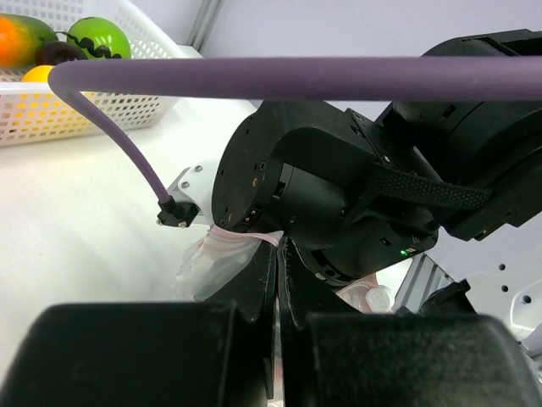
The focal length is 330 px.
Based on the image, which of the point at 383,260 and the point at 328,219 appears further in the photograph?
the point at 383,260

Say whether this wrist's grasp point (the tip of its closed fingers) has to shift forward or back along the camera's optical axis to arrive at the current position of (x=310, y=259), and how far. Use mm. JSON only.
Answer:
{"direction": "forward", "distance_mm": 37}

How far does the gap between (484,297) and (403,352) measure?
379 mm

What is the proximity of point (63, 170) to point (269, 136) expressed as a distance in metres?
0.338

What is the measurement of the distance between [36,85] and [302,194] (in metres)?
0.287

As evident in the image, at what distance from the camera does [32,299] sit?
271mm

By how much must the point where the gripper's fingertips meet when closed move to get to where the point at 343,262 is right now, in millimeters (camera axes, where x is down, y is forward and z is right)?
(13, 35, 37)

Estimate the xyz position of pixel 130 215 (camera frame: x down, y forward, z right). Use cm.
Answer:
(1.3, 37.8, -16.6)

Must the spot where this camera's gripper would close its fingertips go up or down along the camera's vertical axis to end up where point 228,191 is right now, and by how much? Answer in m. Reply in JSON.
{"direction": "up", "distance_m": 0.025}

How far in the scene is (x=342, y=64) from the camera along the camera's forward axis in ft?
0.198

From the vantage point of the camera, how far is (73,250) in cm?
31.6

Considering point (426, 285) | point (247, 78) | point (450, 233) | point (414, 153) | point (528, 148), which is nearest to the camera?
point (247, 78)

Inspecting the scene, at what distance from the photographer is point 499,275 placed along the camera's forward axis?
13.14 inches

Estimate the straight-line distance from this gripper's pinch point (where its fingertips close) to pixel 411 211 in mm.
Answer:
73

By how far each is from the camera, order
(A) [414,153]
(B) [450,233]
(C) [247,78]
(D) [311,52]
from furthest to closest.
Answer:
(D) [311,52]
(A) [414,153]
(B) [450,233]
(C) [247,78]

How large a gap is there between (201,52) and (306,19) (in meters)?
0.295

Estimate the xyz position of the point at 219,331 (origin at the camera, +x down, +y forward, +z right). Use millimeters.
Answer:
(13, 33, -6)

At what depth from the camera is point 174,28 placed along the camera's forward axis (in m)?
0.753

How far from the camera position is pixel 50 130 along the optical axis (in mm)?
364

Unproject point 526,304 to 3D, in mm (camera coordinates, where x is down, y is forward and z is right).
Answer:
(96, 313, 241)

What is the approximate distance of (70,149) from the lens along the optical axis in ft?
1.300

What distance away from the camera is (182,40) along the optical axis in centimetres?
80.0

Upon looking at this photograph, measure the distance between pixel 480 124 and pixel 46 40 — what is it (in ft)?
1.675

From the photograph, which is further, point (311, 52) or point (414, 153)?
point (311, 52)

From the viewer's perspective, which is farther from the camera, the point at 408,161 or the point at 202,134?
the point at 202,134

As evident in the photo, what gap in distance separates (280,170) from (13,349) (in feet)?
0.844

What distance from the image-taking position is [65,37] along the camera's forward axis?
0.483 m
